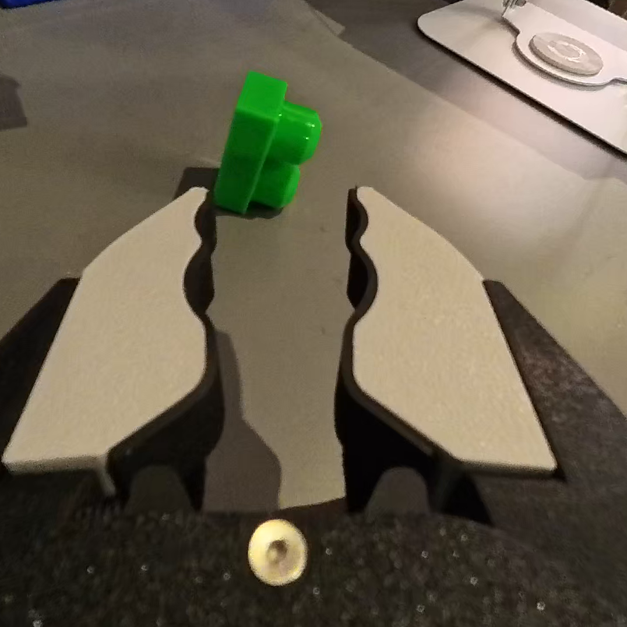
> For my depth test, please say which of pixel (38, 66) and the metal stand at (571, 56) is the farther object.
the metal stand at (571, 56)
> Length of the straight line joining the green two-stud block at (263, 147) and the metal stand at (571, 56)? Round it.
approx. 34 cm
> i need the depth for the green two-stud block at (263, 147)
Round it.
approx. 20 cm
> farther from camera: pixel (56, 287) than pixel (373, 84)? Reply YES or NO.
NO
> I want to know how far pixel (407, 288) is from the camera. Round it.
approx. 9 cm
